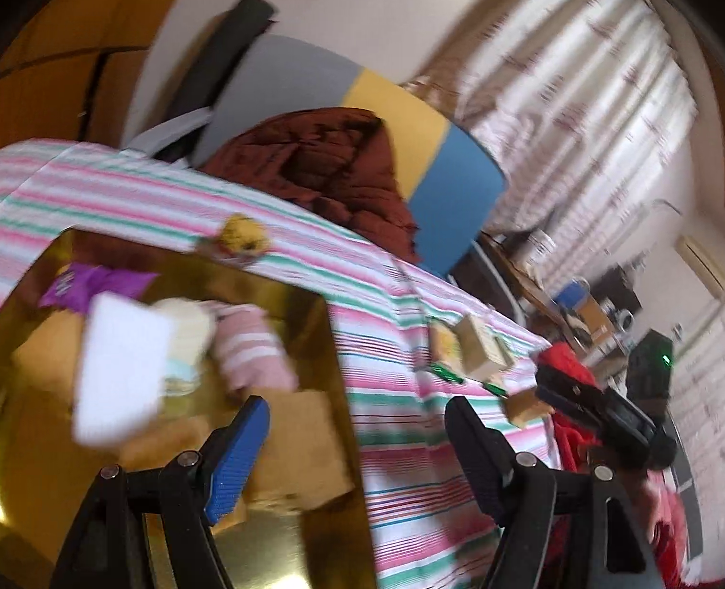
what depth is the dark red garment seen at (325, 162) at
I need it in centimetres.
80.5

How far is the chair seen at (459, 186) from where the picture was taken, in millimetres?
1046

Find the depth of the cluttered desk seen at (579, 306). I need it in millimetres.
1989

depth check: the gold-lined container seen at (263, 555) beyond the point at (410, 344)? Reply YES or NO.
NO

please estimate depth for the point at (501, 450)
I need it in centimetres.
7.3

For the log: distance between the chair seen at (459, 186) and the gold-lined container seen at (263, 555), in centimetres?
117.6

